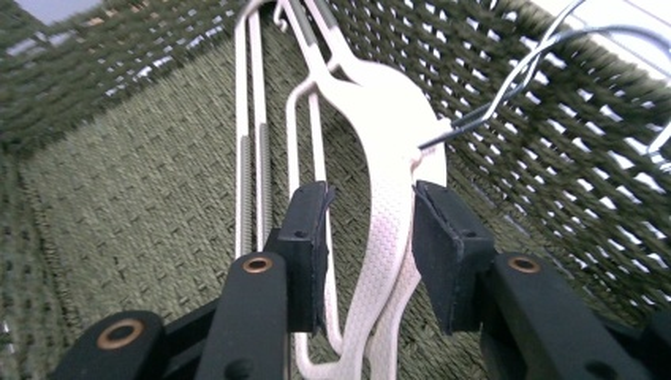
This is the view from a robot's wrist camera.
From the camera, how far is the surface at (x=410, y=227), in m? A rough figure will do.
0.12m

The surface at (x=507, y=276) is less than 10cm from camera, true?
Yes

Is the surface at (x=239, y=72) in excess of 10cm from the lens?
Yes

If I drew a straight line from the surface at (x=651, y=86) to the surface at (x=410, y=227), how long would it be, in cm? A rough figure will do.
9cm

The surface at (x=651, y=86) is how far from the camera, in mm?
105mm

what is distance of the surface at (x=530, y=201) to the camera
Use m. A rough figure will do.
0.19m

